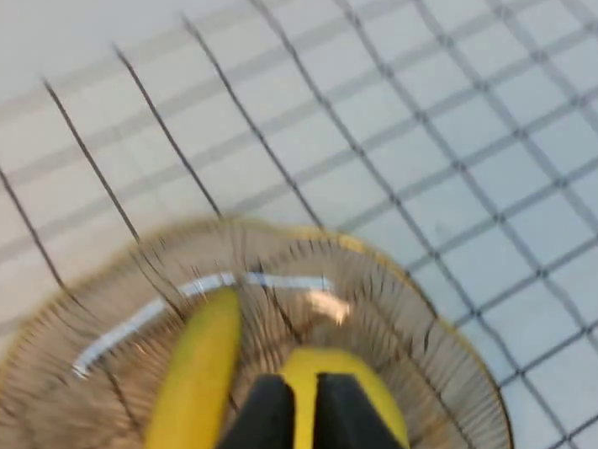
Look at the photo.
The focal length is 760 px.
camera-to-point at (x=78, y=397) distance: 36.9 centimeters.
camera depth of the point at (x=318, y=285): 37.9 centimeters.
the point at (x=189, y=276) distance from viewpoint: 37.5 centimeters.
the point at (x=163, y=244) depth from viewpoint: 38.6 centimeters.
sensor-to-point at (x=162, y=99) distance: 46.6 centimeters.
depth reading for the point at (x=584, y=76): 51.2 centimeters.
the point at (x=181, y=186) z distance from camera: 44.3 centimeters.
